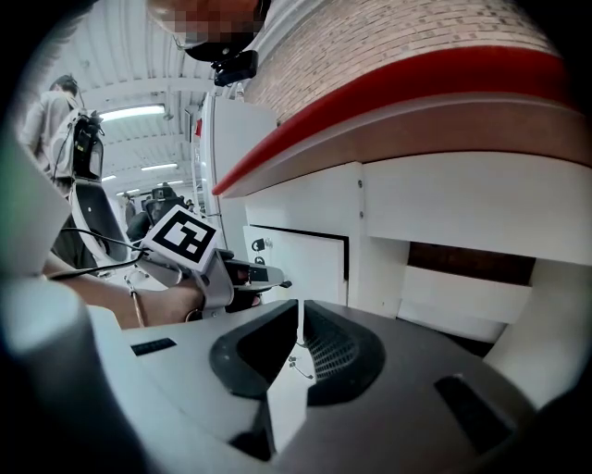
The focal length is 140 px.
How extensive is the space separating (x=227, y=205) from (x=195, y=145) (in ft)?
5.28

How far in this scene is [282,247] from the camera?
9.51 inches

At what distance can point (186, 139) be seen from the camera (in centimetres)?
264.0

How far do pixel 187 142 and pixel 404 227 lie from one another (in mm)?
4693

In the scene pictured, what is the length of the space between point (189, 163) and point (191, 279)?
6.35m

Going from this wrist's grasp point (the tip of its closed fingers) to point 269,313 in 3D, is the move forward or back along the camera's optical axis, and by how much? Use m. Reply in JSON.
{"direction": "back", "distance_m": 0.023}

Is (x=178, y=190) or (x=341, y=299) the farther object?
(x=178, y=190)

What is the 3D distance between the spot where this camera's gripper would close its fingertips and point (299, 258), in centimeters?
10.5

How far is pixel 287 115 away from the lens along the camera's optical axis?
93.0 cm

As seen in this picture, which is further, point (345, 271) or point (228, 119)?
point (228, 119)

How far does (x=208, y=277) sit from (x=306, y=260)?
0.13 meters

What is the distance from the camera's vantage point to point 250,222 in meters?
0.38

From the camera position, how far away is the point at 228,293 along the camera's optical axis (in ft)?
0.42

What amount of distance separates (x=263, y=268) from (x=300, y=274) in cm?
6.0

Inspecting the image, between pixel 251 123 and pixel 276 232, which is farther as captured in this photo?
pixel 251 123

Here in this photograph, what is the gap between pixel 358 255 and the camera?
0.477 feet

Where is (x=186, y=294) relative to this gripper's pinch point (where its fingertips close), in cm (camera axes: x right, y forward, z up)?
(-10.1, 0.3, -0.6)

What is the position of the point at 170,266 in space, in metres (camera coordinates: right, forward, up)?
(-0.166, 0.144, -0.042)

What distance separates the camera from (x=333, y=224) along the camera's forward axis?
16.2 centimetres

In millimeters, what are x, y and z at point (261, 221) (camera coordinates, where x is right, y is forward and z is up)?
(-84, 319, 30)

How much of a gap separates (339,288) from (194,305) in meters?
0.16

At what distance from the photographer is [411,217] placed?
10.3cm

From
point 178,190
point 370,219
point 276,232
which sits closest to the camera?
point 370,219

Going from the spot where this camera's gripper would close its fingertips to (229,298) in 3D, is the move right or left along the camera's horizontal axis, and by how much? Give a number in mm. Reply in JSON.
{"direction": "left", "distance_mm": 63}

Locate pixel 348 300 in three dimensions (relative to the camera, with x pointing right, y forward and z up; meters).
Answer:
(0.068, 0.170, -0.088)

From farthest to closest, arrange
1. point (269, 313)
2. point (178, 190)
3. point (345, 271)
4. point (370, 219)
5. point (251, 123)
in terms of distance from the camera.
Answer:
point (178, 190) → point (251, 123) → point (345, 271) → point (370, 219) → point (269, 313)

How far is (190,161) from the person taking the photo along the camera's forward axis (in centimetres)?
411.7
